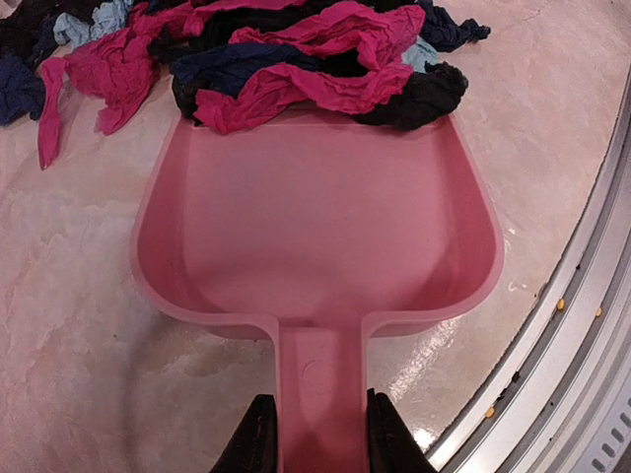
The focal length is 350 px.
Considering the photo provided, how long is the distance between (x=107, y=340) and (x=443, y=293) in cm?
16.6

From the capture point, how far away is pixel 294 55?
15.0 cm

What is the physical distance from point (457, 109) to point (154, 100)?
18.2 cm

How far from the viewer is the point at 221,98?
156mm

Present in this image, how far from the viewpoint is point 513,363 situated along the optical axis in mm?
149

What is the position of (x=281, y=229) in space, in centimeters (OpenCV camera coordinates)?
(-1.5, -0.4, 15.1)

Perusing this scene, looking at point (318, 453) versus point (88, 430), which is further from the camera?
point (88, 430)

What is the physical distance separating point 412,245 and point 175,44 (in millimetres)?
168

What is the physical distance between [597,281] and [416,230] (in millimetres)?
124

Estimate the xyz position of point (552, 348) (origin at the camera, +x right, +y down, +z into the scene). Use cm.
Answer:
(12.6, 5.9, 15.0)

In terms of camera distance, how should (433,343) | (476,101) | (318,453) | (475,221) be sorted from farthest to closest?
(476,101), (433,343), (475,221), (318,453)

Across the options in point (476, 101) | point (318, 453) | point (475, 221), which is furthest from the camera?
point (476, 101)

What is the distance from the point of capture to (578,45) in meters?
0.20

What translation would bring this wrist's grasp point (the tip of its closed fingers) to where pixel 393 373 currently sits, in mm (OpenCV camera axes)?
(35, 13, 57)

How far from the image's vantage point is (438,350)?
15.3cm

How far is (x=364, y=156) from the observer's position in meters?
0.17

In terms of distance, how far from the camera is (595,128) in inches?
7.08

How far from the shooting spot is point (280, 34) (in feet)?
0.49

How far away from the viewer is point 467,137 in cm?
17.7

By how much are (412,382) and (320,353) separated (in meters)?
0.08

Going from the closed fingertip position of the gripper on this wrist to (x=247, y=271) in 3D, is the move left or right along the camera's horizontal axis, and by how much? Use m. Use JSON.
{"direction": "left", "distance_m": 0.030}

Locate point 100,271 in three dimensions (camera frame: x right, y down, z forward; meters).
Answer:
(-0.117, 0.019, 0.164)

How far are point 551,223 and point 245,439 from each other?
7.30 inches

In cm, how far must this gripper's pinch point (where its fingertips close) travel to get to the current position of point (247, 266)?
6.9

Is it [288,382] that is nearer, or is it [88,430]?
[288,382]

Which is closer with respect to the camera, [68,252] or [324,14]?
[324,14]

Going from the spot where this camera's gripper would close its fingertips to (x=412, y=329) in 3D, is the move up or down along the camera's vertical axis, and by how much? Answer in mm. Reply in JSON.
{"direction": "up", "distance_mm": 22}
